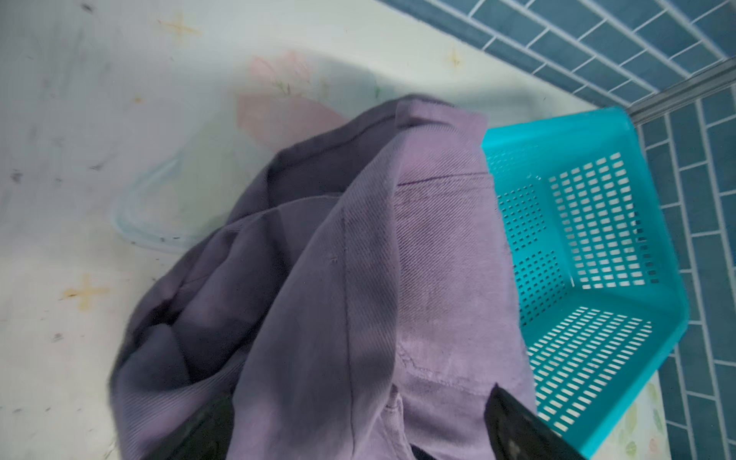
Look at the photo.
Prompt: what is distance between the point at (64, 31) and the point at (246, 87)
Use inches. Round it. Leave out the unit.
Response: 5

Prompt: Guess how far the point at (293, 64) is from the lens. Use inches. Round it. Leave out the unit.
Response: 10

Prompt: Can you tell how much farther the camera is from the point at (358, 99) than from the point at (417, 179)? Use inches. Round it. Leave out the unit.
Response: 6

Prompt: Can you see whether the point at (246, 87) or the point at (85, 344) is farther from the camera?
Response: point at (246, 87)

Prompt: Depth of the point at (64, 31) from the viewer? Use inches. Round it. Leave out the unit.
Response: 7

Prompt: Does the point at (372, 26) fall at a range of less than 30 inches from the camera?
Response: yes

